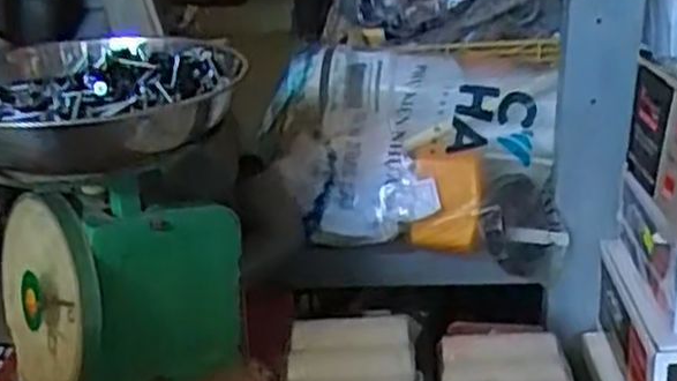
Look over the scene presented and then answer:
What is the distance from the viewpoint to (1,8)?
2.222 ft

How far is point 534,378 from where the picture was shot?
62.9cm

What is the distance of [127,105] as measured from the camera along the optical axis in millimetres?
522

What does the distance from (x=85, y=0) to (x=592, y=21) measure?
1.385 feet

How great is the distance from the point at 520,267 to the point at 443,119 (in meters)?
0.149

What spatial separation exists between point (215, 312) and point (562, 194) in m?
0.333

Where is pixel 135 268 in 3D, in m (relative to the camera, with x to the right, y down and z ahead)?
(-0.131, 0.051, 0.577)

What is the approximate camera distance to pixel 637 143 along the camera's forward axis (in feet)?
2.234

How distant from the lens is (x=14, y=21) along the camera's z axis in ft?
2.223

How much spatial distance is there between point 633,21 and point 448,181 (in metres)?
0.201

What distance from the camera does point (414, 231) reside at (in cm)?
76.5

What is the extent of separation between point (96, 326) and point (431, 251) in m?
0.325

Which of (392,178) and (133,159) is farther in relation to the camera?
(392,178)

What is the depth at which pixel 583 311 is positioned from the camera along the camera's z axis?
777 millimetres

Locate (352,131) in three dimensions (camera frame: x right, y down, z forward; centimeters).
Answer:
(1.3, -5.3, 79.7)

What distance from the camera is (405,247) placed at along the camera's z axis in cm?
78.5

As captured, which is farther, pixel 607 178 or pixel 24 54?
pixel 607 178

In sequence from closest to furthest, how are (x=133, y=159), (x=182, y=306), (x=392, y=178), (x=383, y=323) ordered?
(x=133, y=159)
(x=182, y=306)
(x=383, y=323)
(x=392, y=178)

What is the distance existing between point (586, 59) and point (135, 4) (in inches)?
14.76

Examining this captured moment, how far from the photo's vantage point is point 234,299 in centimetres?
60.9

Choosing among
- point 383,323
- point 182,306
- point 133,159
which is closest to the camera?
point 133,159

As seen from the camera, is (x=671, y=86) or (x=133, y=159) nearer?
(x=133, y=159)

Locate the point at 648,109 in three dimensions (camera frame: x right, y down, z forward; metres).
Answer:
(0.237, -0.062, 0.670)
